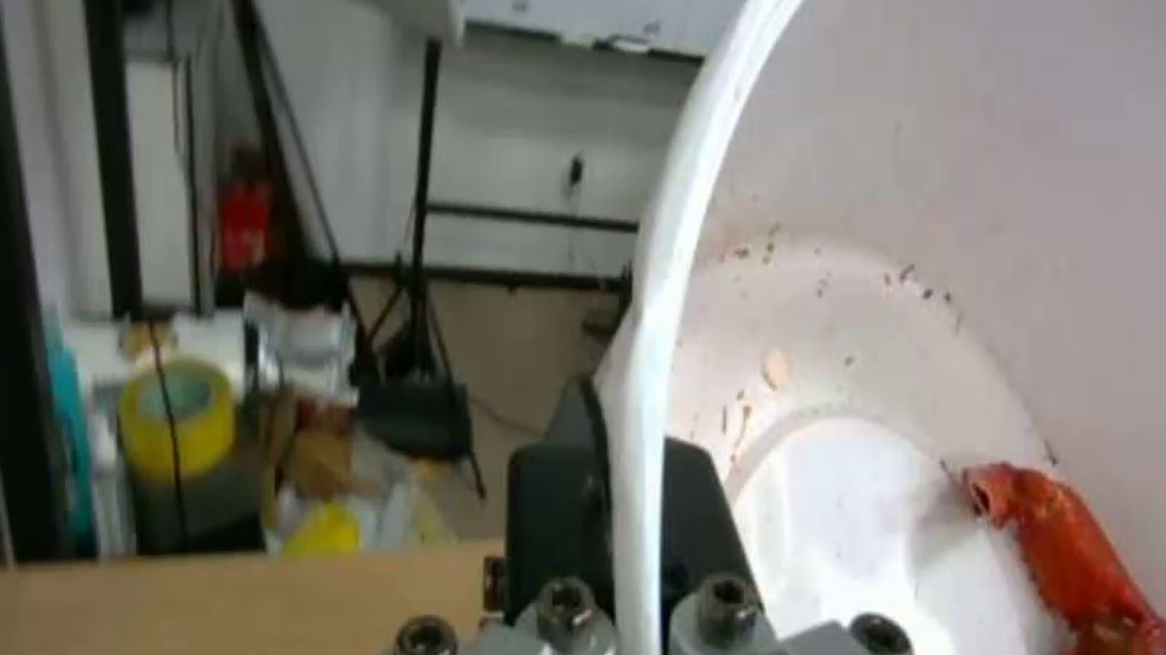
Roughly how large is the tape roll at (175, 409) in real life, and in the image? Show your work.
Real span ≈ 14.2 cm
Opposite edges: (169, 361), (185, 477)
Span in the image = √((185 − 169)² + (477 − 361)²) = 117 px
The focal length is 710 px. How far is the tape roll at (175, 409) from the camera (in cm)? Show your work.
Depth = focal length × real span / span in the image = 710 × 14.2 / 117 = 86.2 cm
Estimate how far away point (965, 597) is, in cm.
20.8
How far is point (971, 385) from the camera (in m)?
0.224
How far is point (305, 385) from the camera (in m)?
1.698
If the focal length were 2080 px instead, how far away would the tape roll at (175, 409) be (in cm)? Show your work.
Depth = focal length × real span / span in the image = 2080 × 14.2 / 117 = 252.4 cm
